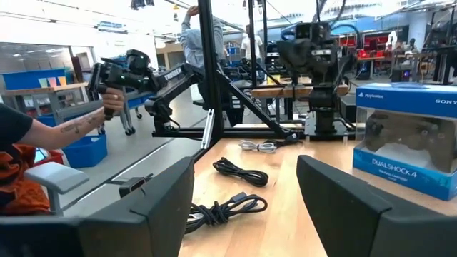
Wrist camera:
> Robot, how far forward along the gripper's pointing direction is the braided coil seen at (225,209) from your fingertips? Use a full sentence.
For the fingertips to be even with the braided coil seen at (225,209), the arm must advance 21.4 cm.
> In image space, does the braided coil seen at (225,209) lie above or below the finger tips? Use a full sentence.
In the picture, the braided coil seen at (225,209) is below the finger tips.
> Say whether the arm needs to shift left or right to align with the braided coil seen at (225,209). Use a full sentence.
To bring the tool in line with the braided coil seen at (225,209), nudge it left.
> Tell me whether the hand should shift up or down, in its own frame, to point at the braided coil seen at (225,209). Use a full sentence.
In the gripper's frame, pointing straight at the braided coil seen at (225,209) requires the gripper to move down.
